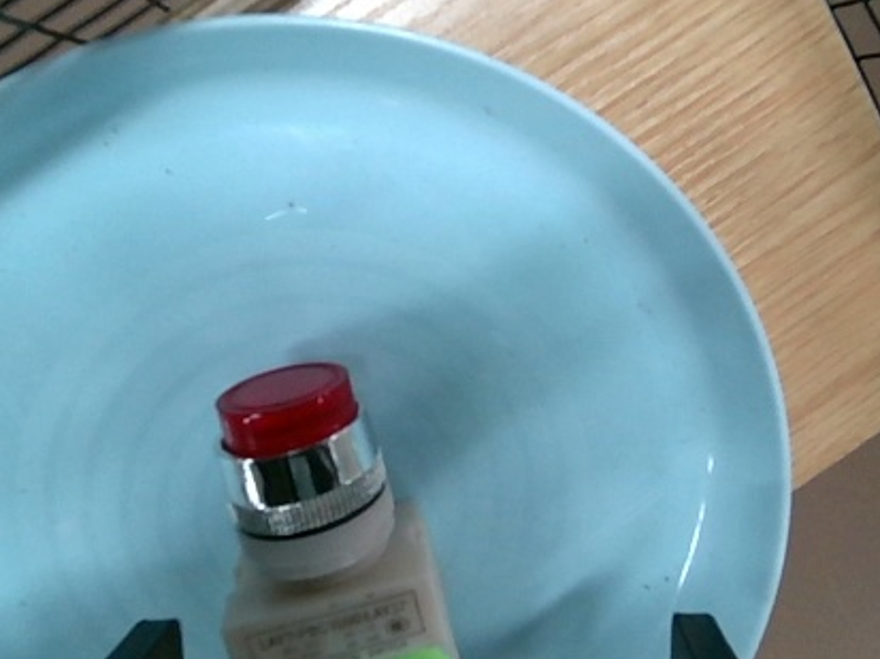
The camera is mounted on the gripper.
[request] With x increasing rightward, is the step dx from the image centre to the red button at (280, 410) positive?
[A] yes
[B] no
[reply] [B] no
[request] Is the red button at (280, 410) closer to the right or left edge of the photo?
[A] right
[B] left
[reply] [B] left
